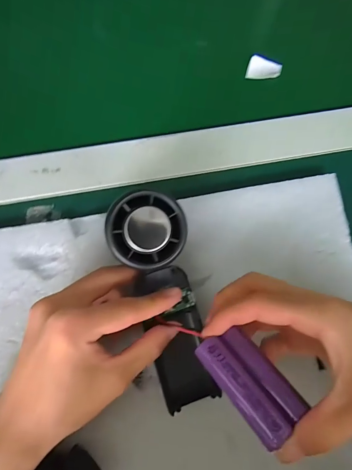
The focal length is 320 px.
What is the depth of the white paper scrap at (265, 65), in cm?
30.5
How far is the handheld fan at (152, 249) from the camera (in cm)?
23.2
